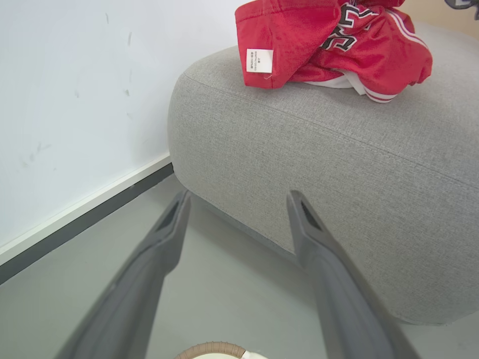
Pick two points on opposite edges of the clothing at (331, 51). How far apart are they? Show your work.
Physical size ≈ 23.1 cm
Endpoints: (238, 51), (429, 51)
Apparent size = 429 - 238 = 191 px
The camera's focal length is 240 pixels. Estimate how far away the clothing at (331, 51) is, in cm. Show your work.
Depth = focal length · physical size / apparent size = 240 · 23.1 / 191 = 29.0 cm
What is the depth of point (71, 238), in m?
0.503
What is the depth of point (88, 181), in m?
0.484
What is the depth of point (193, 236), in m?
0.539
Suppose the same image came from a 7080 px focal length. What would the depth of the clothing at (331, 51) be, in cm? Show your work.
Depth = focal length · physical size / apparent size = 7080 · 23.1 / 191 = 856.3 cm
